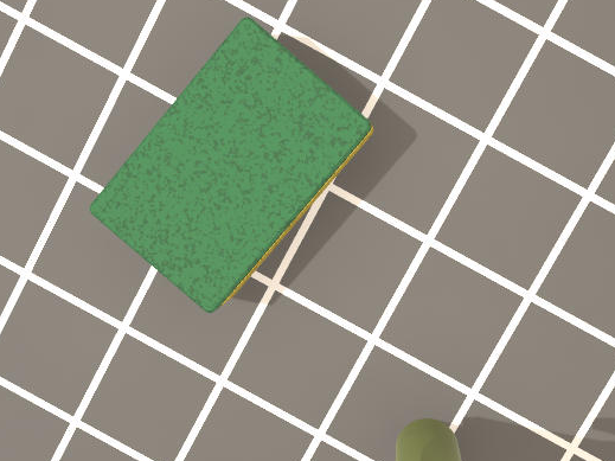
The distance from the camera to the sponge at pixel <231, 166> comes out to 202 millimeters.
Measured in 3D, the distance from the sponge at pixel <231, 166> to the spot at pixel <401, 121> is 64 millimeters.
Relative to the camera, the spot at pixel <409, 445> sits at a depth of 210 millimeters.
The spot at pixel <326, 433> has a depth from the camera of 233 millimeters.
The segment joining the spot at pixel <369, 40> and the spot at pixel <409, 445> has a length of 146 millimeters.
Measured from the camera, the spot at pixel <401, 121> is 215 millimeters away.
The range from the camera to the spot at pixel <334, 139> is 195 millimeters.
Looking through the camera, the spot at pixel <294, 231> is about 226 millimeters away.
